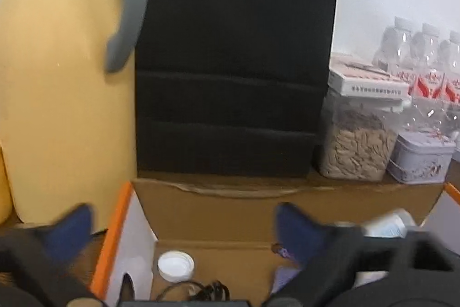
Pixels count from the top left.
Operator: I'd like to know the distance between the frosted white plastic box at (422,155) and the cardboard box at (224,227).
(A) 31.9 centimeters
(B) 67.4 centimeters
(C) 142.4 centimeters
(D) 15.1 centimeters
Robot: A
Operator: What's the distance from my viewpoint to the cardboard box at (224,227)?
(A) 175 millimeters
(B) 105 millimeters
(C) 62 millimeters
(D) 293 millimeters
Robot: D
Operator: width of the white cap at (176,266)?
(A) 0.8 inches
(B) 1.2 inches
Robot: B
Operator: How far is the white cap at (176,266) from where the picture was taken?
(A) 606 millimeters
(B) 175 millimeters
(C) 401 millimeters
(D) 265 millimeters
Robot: D
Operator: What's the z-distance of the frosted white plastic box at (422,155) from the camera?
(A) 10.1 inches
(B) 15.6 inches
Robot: B
